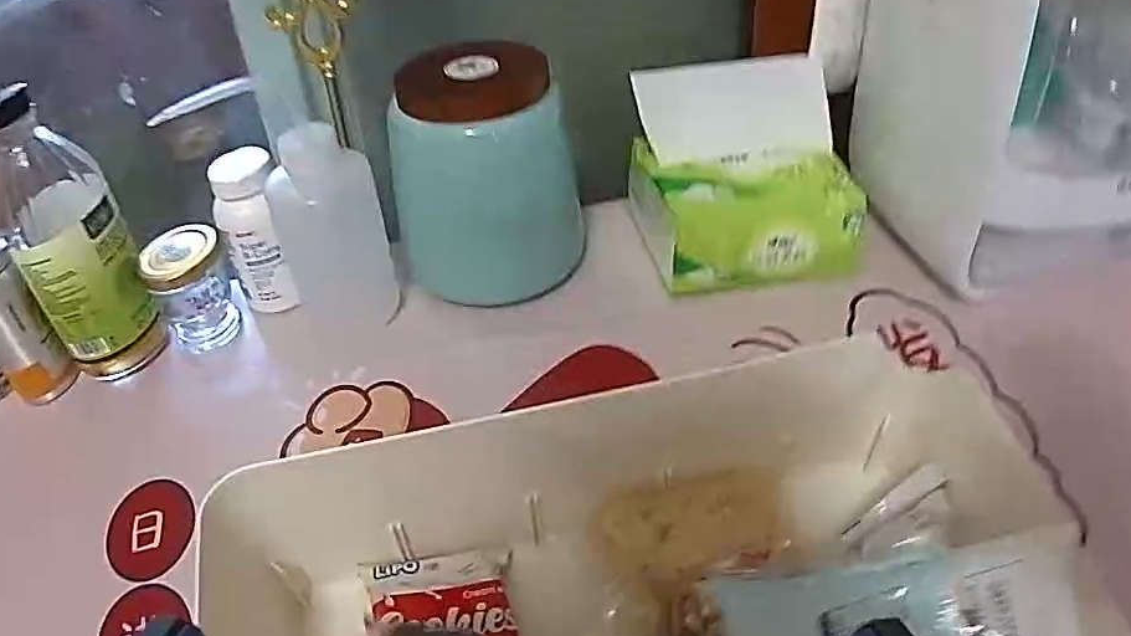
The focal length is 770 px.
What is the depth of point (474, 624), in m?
0.310
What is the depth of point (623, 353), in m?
0.428
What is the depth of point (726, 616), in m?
0.246
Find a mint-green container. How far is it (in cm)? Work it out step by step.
Location: (492, 221)
Endpoints: (395, 190), (570, 157)
Span in pixels = √((570 - 395)² + (190 - 157)²) = 178 px
Physical span ≈ 10.1 cm
Depth = focal length · physical span / span in pixels = 770 · 10.1 / 178 = 43.7 cm
